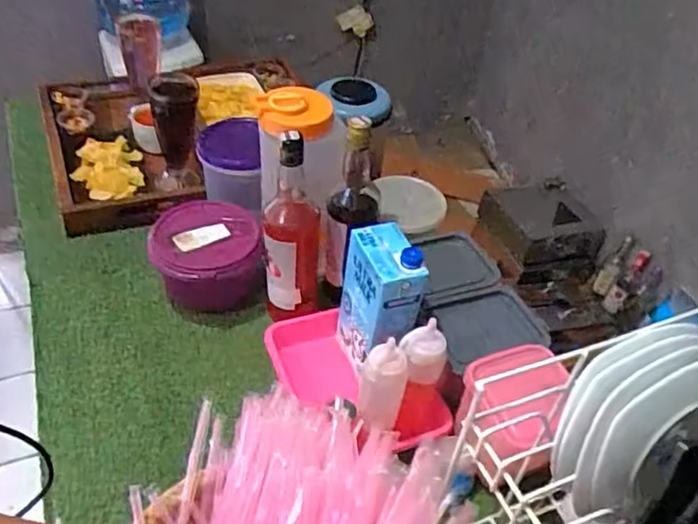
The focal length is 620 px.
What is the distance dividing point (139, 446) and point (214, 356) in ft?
0.50

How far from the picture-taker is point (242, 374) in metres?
0.81

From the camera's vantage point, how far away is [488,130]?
106.11 inches

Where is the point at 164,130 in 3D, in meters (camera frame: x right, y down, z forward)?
(-0.319, -0.227, 1.076)

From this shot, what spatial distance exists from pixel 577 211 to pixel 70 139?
63.00 inches

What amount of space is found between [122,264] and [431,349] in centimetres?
53.4

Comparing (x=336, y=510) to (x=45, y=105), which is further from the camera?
(x=45, y=105)

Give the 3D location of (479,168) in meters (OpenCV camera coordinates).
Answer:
(0.589, -0.420, 2.808)

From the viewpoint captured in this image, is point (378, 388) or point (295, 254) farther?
point (295, 254)

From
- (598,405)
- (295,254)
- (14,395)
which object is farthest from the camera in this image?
(14,395)

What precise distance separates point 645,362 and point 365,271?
366 mm

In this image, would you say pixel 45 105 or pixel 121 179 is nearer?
pixel 121 179

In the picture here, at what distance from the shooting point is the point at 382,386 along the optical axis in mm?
659

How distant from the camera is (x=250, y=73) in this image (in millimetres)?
1396

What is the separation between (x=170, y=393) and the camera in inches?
30.81

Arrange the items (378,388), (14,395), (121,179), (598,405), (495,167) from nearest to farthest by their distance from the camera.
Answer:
1. (598,405)
2. (378,388)
3. (121,179)
4. (14,395)
5. (495,167)

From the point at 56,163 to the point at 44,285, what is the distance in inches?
10.44

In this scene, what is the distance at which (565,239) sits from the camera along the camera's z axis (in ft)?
6.82

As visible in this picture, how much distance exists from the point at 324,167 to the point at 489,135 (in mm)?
2060

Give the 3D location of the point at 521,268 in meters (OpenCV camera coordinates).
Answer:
(0.561, 0.023, 2.031)

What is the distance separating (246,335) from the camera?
0.87 meters

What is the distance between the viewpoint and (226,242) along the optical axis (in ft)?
2.78

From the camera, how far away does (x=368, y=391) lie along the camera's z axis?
667mm
